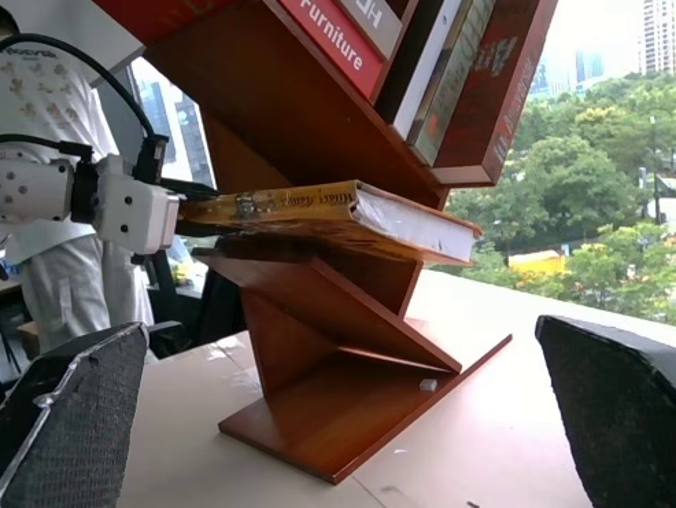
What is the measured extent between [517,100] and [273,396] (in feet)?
1.151

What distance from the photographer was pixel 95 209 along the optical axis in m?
0.376

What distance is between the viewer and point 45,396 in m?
0.064

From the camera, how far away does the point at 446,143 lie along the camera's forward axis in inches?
17.52

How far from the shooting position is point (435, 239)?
15.19 inches

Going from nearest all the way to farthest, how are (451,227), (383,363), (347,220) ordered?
(347,220)
(451,227)
(383,363)

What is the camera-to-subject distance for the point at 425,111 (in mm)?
427

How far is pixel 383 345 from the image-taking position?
549mm

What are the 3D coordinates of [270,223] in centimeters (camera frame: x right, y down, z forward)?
(-4.5, -2.0, 35.7)

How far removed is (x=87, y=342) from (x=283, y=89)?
345mm

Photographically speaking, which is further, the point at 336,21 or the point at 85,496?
the point at 336,21

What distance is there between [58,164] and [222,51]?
0.141 meters

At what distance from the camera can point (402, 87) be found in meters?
0.417

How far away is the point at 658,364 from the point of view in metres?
0.074

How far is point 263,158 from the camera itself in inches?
20.27

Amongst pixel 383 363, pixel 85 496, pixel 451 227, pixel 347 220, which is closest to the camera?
pixel 85 496

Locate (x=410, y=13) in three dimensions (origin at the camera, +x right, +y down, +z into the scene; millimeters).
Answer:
(57, -190, 440)

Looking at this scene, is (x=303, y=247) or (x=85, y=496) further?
(x=303, y=247)

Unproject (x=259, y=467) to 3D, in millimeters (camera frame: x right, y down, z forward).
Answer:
(-64, 176, 435)

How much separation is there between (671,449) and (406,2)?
43.6 cm

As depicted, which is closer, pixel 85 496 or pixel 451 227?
pixel 85 496

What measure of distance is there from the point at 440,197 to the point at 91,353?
41.4cm

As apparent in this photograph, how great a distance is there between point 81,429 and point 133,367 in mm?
26
